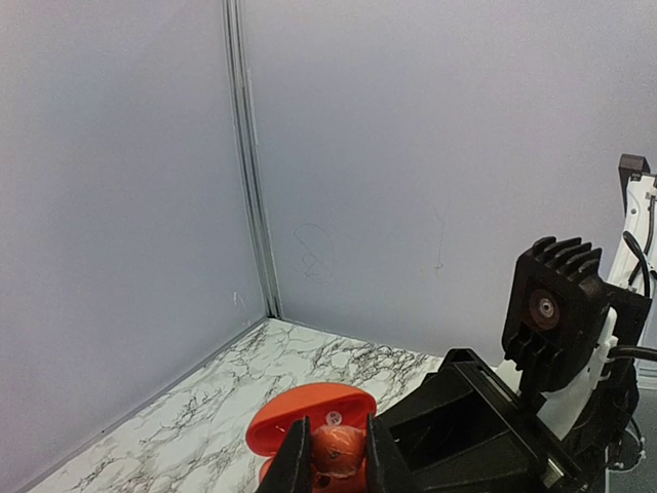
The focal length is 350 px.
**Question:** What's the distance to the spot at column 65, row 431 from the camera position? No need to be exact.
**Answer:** 45cm

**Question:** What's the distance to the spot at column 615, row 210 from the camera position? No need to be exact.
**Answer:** 45cm

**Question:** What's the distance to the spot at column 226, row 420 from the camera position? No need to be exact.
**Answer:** 55cm

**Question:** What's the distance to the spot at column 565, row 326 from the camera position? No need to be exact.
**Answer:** 10cm

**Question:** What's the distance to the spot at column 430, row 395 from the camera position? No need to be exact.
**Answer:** 14cm

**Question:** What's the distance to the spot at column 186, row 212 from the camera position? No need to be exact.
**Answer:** 69cm

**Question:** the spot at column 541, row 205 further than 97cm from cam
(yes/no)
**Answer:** No

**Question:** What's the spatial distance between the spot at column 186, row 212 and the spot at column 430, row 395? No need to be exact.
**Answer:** 67cm

